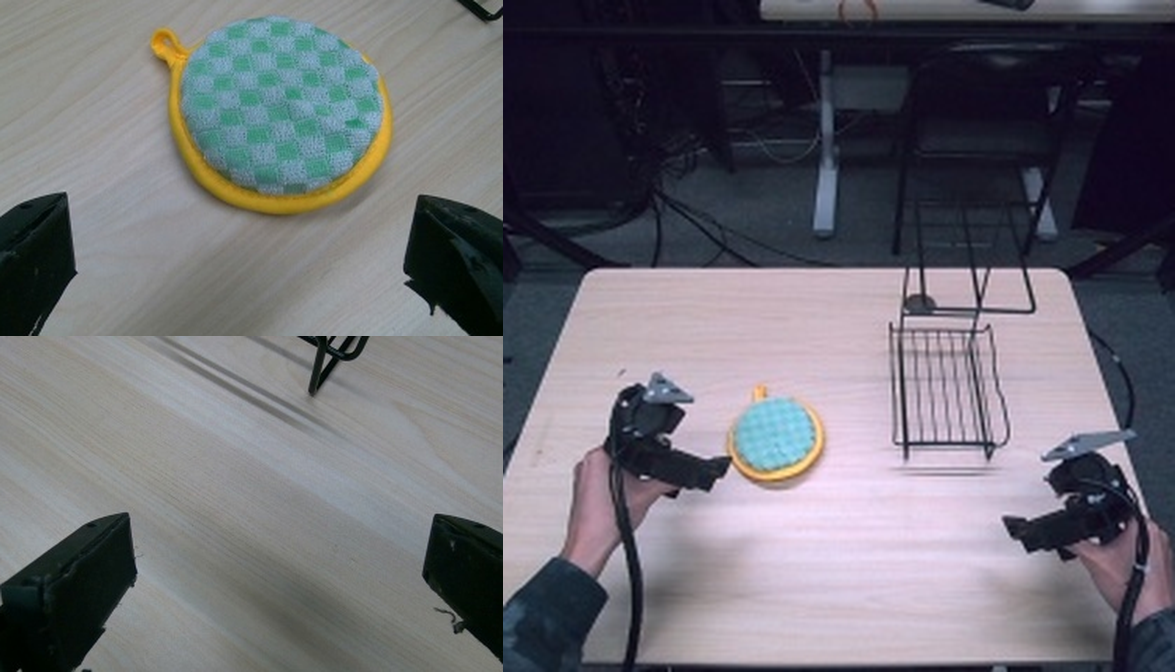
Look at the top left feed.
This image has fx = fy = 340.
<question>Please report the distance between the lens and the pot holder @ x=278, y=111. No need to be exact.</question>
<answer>Roughly 7 in.</answer>
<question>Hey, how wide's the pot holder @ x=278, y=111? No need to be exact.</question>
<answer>roughly 5 in</answer>
